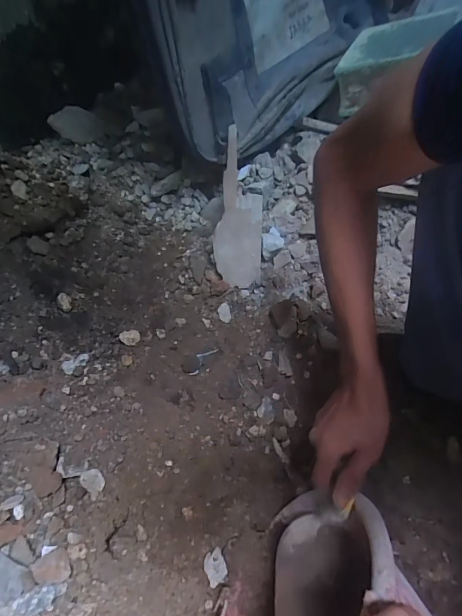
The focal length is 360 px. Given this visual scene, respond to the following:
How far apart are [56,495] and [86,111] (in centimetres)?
72.5

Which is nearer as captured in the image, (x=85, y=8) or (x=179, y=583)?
(x=179, y=583)

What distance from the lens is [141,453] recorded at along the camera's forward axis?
0.554m

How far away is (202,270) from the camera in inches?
26.61

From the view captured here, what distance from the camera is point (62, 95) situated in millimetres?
715

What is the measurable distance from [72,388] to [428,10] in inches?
40.35

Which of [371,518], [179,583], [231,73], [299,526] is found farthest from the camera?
[231,73]

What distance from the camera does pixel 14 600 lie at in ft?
1.363

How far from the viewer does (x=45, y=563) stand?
1.405ft

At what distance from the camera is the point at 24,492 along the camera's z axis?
0.481m

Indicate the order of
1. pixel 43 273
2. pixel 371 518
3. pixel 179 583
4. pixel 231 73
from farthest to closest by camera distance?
pixel 43 273, pixel 231 73, pixel 179 583, pixel 371 518

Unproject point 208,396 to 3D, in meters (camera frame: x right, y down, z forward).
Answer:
(-0.037, 0.146, 0.593)

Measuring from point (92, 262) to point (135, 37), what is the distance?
414 mm

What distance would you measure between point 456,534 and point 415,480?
0.080m

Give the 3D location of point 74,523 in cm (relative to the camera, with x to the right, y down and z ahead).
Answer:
(-20.3, 27.9, 46.3)

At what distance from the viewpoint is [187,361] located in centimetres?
62.4

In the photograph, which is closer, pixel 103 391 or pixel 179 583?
pixel 179 583

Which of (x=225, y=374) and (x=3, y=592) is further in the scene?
(x=225, y=374)

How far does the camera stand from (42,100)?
68.8cm

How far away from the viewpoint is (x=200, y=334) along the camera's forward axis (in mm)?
642

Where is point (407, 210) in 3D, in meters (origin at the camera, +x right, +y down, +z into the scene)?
(0.316, -0.175, 0.654)

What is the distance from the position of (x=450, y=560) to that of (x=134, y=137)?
892 millimetres

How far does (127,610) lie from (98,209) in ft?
2.140
